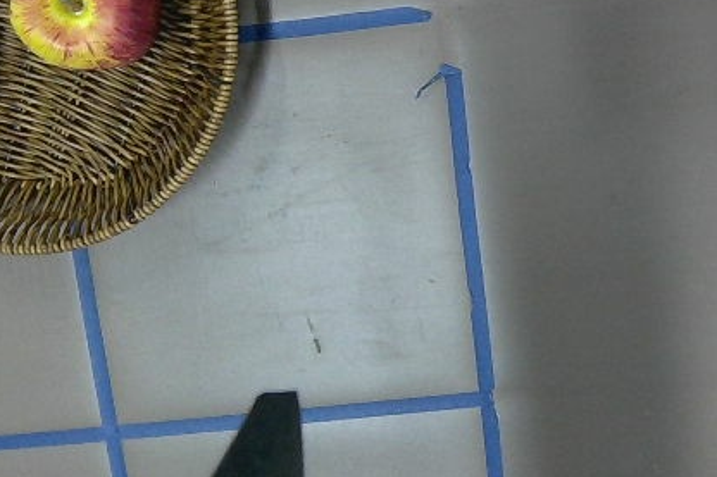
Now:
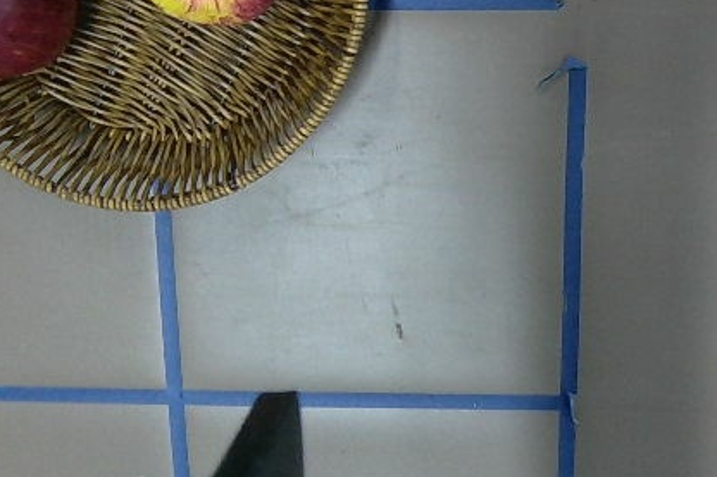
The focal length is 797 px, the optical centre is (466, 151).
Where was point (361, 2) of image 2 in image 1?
[231, 33]
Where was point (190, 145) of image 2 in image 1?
[96, 187]
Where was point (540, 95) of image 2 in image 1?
[420, 103]
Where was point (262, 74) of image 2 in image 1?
[157, 114]
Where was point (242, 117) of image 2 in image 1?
[141, 156]
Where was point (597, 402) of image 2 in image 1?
[516, 395]
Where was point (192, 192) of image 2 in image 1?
[95, 229]
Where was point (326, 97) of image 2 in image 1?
[209, 125]
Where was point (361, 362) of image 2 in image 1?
[284, 380]
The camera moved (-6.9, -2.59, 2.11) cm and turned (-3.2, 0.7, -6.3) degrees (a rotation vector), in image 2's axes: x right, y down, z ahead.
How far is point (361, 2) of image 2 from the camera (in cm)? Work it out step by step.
In image 1: (231, 33)
Lens distortion: small
Without the rotation = (231, 33) rotated by (3.2, -0.7, 6.3) degrees = (235, -39)
Disparity in x = 235 − 361 = -126 px
Pixels from centre = 235 − 466 = -231 px
Depth = (focal length × move right − pixels from centre × move ahead) / disparity = (797 × (-6.9) − (-231) × 2.11) / (-126) = (-5499.3 − (-487.41)) / (-126) = -5011.89 / (-126) = 39.8 cm
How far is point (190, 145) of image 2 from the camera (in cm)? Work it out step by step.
In image 1: (96, 187)
Lens distortion: small
Without the rotation = (96, 187) rotated by (3.2, -0.7, 6.3) degrees = (85, 101)
Disparity in x = 85 − 190 = -105 px
Pixels from centre = 85 − 466 = -381 px
Depth = (focal length × move right − pixels from centre × move ahead) / disparity = (797 × (-6.9) − (-381) × 2.11) / (-105) = (-5499.3 − (-803.91)) / (-105) = -4695.39 / (-105) = 44.7 cm
